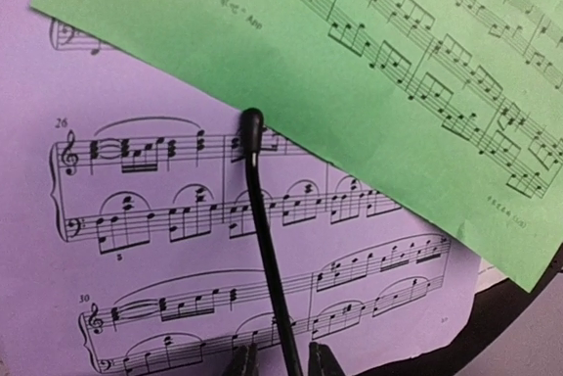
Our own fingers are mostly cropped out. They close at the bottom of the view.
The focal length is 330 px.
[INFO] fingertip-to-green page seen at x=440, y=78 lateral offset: 5.9 cm right.
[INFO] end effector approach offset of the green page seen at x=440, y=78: 5.7 cm.
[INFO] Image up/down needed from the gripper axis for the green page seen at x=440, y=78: Up.
